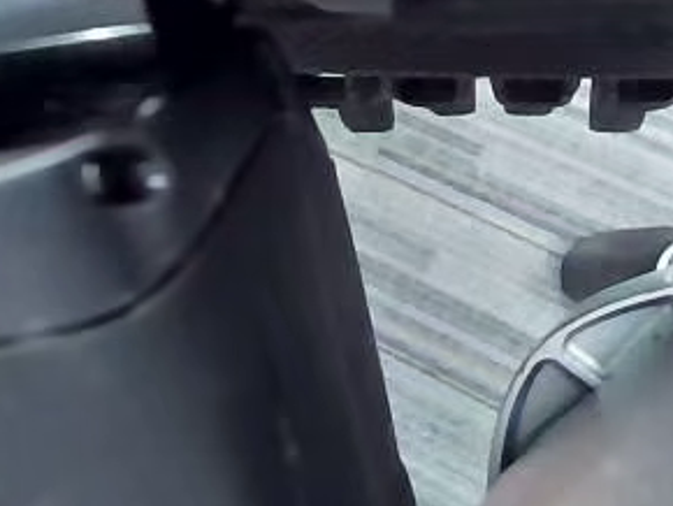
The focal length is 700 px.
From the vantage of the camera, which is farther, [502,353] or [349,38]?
[502,353]

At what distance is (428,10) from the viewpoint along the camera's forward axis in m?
0.06

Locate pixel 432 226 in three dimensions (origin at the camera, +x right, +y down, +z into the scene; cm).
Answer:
(8.2, -2.2, 58.1)

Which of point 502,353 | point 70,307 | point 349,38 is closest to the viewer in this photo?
point 70,307

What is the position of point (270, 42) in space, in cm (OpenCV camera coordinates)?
(-0.6, -2.0, 6.6)

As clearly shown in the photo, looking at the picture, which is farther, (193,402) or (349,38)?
(349,38)

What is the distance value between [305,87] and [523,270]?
19.43 inches

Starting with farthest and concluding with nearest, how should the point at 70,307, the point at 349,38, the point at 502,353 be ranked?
the point at 502,353, the point at 349,38, the point at 70,307

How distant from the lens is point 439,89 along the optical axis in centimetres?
9.8

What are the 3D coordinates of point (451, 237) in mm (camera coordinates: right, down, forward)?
(97, -12, 574)

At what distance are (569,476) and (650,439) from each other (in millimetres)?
14

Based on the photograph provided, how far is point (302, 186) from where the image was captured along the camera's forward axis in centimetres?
6.3

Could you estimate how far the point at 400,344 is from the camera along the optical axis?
579 millimetres

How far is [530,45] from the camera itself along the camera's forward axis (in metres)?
0.07

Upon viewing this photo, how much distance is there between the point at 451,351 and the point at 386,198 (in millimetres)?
142

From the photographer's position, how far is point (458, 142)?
0.58 meters

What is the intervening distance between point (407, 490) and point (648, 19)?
0.192ft

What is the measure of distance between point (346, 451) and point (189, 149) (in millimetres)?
30

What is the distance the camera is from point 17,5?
55 mm

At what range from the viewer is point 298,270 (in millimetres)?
60

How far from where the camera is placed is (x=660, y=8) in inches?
2.33
